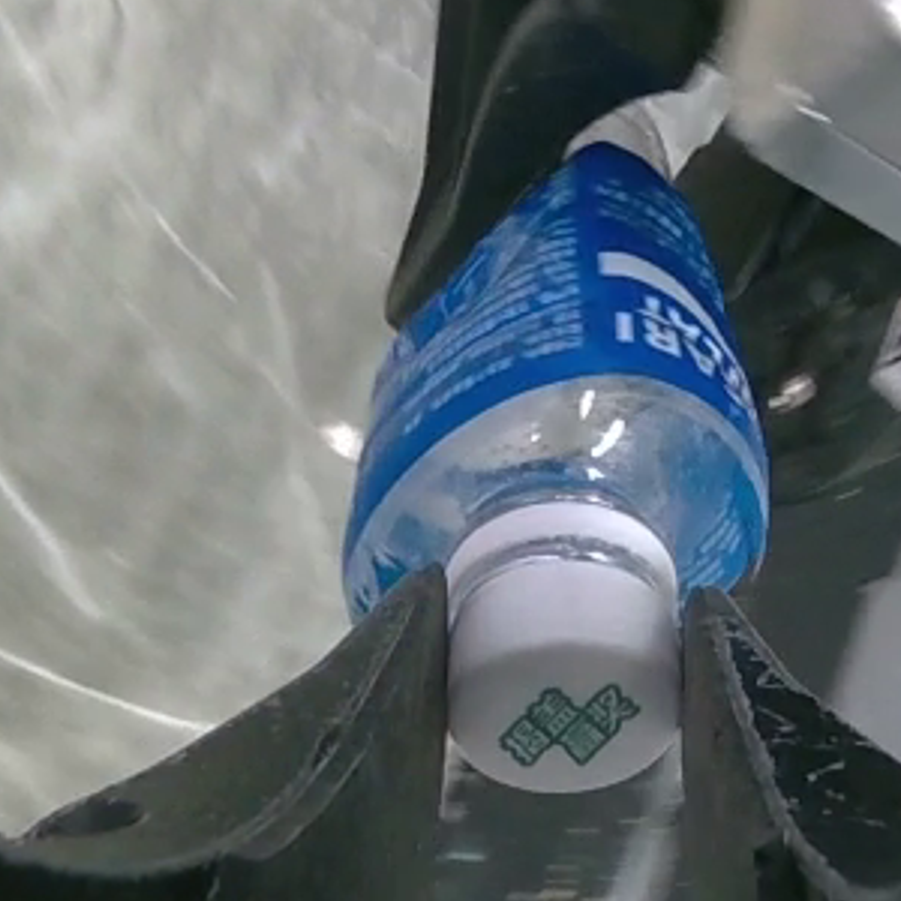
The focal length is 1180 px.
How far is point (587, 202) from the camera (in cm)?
18.5
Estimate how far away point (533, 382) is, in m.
0.158
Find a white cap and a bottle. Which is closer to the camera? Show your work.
White cap: at (563, 644), depth ≈ 13.4 cm
Bottle: at (563, 448), depth ≈ 15.7 cm
Comparison: 13.4 < 15.7
Closer: white cap
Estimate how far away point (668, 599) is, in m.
0.147
